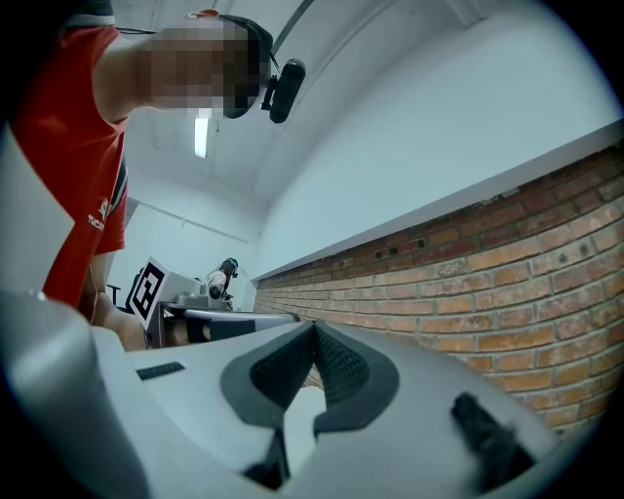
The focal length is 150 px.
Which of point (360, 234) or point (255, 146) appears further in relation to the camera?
point (255, 146)

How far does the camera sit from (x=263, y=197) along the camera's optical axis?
10.073ft

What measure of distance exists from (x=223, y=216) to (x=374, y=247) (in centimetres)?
290.4

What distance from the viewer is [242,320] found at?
0.108m

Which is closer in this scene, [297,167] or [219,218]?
[297,167]

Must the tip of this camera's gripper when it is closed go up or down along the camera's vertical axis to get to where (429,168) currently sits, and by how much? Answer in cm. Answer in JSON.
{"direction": "up", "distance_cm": 33.4}

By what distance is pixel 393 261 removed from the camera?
57.9 cm

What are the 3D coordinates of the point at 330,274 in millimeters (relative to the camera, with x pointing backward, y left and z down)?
(-912, -99, 157)

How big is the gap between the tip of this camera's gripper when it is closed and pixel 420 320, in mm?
512

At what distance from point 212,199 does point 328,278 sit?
9.670ft

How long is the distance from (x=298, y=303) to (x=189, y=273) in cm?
216.7

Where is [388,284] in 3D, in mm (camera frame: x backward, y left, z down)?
(-566, -308, 144)

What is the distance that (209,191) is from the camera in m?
2.538

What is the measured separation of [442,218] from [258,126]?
2.483 metres

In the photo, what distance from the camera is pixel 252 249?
2762 millimetres

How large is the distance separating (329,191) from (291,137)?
5.057 ft

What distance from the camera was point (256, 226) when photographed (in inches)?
116.16

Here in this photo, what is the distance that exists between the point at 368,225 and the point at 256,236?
270.6cm

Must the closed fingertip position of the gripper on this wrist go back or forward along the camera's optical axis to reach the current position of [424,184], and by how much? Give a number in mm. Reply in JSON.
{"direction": "forward", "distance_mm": 293}

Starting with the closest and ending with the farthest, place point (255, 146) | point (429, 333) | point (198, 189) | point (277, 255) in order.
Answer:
point (429, 333)
point (277, 255)
point (255, 146)
point (198, 189)

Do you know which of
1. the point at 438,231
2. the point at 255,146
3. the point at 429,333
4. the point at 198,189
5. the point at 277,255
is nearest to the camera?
the point at 429,333

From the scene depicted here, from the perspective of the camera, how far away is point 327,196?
0.957 metres

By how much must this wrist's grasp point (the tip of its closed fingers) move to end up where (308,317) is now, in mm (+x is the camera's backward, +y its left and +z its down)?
(-841, 32, 408)

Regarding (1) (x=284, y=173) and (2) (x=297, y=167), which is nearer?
(2) (x=297, y=167)

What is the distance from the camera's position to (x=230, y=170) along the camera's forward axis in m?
2.461

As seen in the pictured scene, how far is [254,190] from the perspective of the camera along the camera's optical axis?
2878 millimetres

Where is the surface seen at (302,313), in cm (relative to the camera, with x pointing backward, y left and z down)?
(-102.1, 8.4, 46.6)
